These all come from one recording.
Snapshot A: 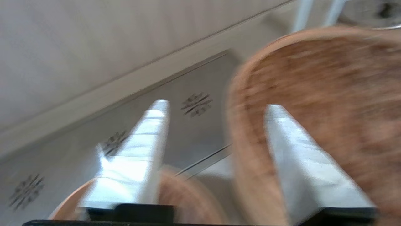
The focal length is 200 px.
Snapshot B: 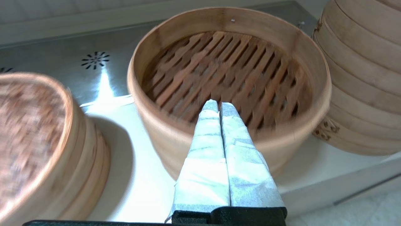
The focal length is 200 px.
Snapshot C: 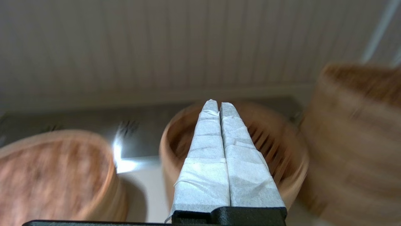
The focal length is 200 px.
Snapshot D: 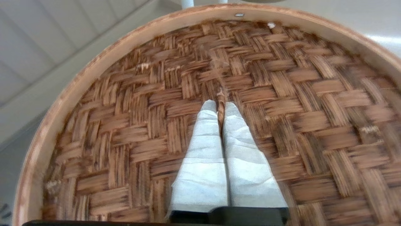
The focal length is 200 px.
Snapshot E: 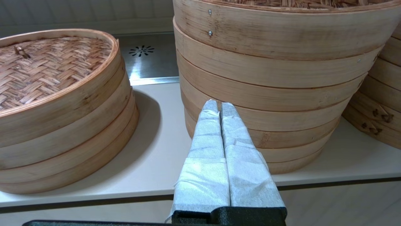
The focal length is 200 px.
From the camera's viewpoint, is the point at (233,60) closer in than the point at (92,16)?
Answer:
Yes.
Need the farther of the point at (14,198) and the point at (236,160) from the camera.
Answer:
The point at (14,198), by depth.
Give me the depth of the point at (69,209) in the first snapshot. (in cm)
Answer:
That's 29.5 cm.
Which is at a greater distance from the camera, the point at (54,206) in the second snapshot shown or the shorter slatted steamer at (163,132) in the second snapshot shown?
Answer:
The farther one is the point at (54,206) in the second snapshot shown.
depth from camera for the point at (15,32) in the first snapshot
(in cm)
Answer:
It's 33.5 cm away.
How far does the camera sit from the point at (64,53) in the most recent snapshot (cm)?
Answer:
Depth: 31.7 cm.
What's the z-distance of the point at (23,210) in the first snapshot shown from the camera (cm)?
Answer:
That's 51.7 cm.
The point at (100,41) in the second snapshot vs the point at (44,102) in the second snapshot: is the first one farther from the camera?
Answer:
Yes.
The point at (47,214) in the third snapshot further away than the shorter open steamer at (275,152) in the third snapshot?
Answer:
No.
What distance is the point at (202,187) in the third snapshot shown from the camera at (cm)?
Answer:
It's 7.4 cm away.
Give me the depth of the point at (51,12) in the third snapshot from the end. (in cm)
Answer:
53.6 cm.
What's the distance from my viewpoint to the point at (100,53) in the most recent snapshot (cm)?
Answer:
I'd say 32.7 cm.
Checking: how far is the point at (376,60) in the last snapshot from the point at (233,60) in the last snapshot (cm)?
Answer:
I get 26.7 cm.
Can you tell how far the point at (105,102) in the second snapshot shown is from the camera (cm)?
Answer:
Maybe 49.1 cm.
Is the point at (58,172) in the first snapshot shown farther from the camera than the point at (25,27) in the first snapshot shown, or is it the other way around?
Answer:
The point at (58,172) in the first snapshot shown sits farther back.
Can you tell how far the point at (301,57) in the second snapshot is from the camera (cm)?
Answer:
Depth: 30.9 cm.
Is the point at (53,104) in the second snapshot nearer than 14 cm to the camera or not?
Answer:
No.
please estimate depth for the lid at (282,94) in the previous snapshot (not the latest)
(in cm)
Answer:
Somewhere near 14.4 cm.
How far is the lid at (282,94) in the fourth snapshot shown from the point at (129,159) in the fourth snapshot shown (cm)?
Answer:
approx 11.3 cm
